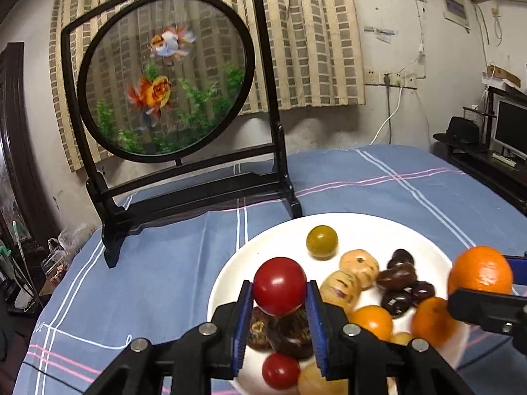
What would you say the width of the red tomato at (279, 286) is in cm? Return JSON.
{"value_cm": 2.7}

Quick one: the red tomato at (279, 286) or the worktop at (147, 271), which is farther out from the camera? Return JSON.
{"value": "worktop"}

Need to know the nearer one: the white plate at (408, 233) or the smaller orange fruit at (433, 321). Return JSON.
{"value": "smaller orange fruit"}

